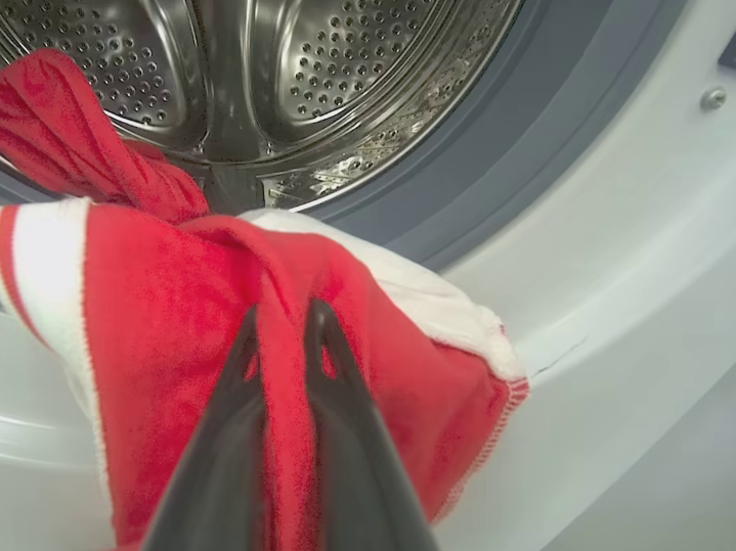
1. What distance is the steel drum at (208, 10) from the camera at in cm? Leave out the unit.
40.2
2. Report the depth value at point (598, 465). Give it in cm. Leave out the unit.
30.0
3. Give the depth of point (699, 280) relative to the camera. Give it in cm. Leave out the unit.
21.7
